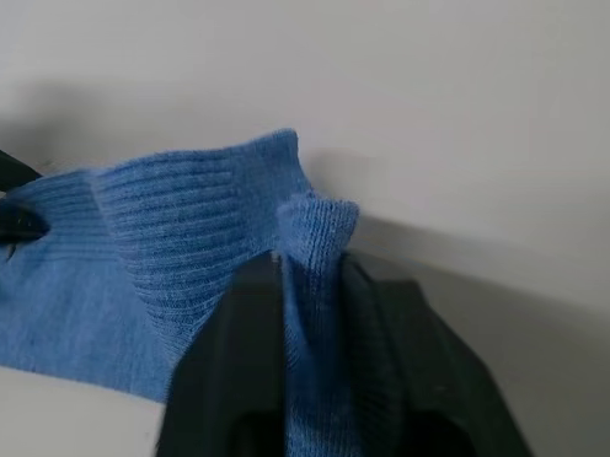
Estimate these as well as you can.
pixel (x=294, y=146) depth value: 127 millimetres
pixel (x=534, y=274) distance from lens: 113 millimetres
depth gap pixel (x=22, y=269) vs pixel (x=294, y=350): 94 millimetres
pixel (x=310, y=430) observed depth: 89 millimetres
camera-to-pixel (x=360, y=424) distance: 78 millimetres
